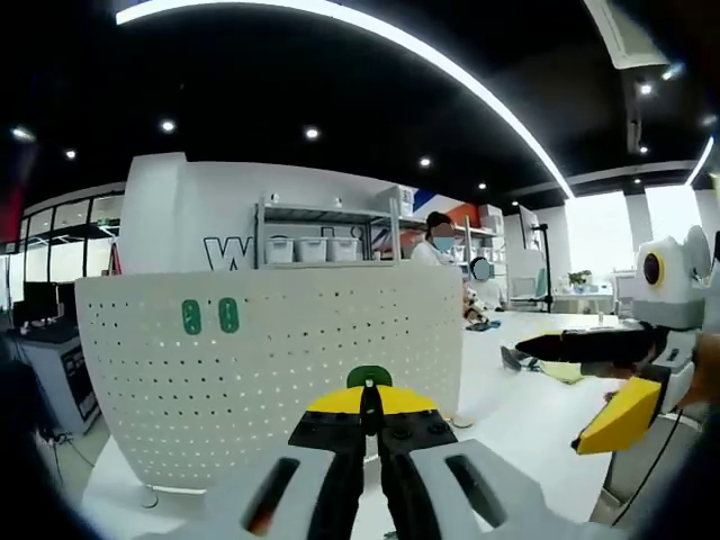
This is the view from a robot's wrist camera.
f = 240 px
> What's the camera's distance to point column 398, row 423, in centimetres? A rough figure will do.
7 centimetres
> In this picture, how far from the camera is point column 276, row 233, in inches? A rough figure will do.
103 inches
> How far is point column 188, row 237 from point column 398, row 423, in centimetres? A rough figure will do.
286 centimetres
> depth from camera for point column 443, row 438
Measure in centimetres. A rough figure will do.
6 centimetres
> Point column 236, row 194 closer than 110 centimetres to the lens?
no
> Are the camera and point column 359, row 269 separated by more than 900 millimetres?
no
